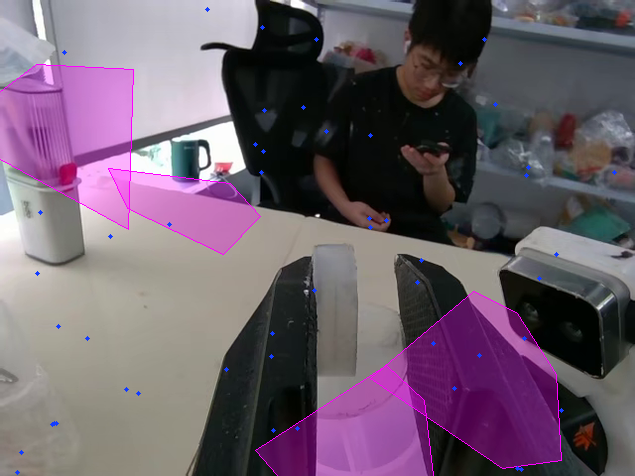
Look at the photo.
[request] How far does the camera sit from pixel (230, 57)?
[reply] The distance between the camera and pixel (230, 57) comes out to 1.001 m.
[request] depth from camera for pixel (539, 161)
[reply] The camera sees pixel (539, 161) at a depth of 1.372 m.
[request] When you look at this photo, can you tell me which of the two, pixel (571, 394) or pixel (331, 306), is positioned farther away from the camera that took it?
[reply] When pixel (571, 394) and pixel (331, 306) are compared by camera distance, the farther is pixel (571, 394).
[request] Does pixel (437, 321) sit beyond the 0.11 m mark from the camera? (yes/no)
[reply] No.
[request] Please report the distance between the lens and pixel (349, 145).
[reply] Pixel (349, 145) appears at a camera distance of 1.107 m.
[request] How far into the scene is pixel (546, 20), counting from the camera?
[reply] By my estimate, pixel (546, 20) is 1.215 m from the camera.
